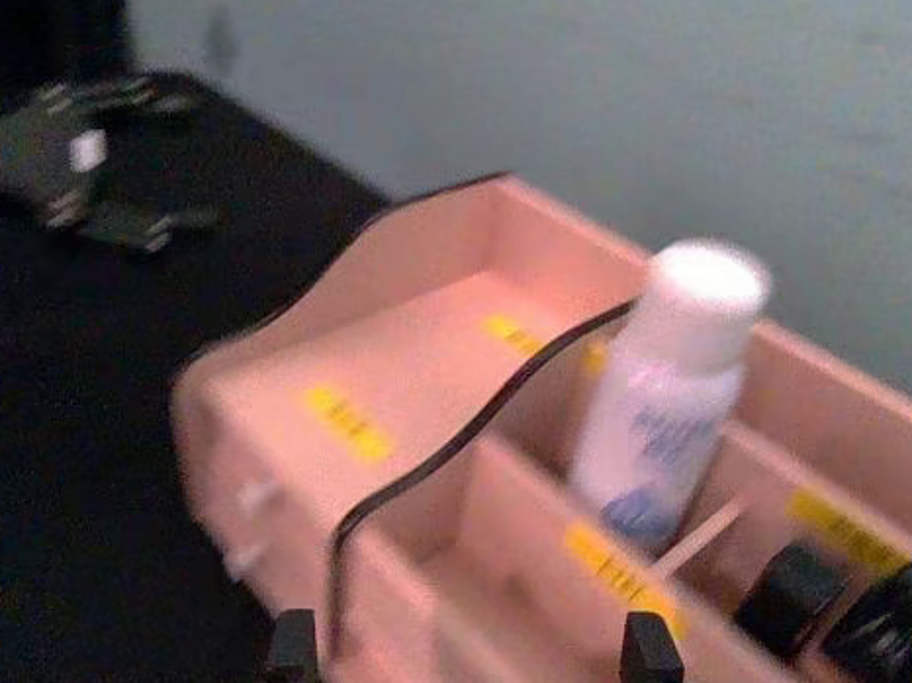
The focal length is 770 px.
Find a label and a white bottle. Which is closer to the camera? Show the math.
Label: at (325, 400), depth ≈ 32.8 cm
White bottle: at (668, 388), depth ≈ 23.4 cm
Compare the depths: 23.4 < 32.8
Closer: white bottle
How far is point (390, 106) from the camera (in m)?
0.62
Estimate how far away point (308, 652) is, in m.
0.15
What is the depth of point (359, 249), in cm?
35.0
